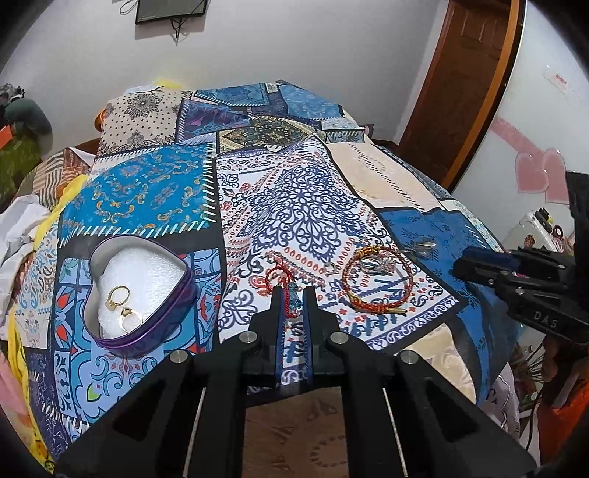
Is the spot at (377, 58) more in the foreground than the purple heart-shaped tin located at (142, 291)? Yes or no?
No

